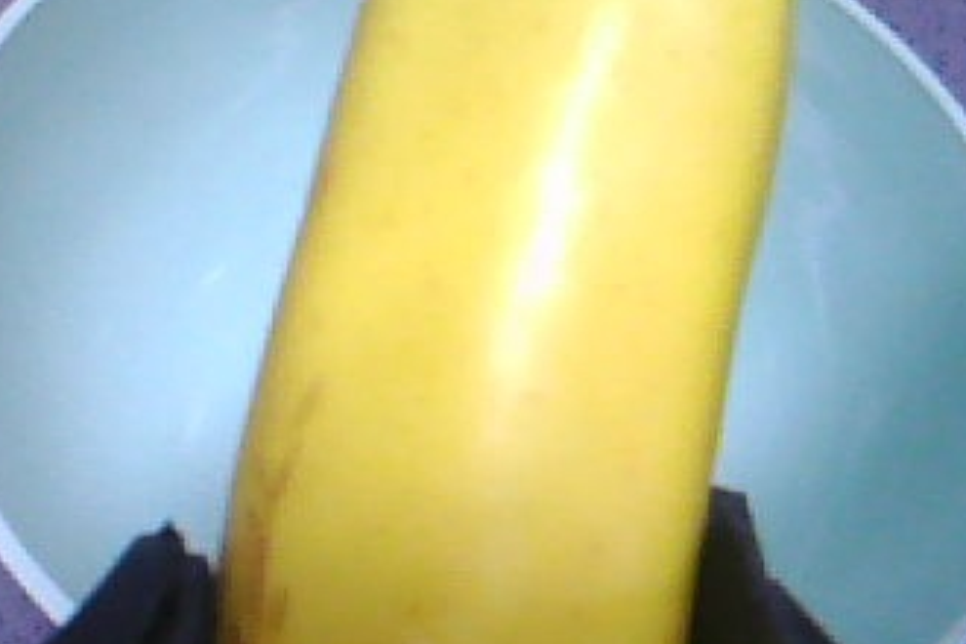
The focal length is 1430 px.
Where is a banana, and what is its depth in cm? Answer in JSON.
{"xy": [502, 428], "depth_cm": 9.9}
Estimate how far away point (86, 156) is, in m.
0.281
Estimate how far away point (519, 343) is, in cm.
10.0
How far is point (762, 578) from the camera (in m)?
0.111
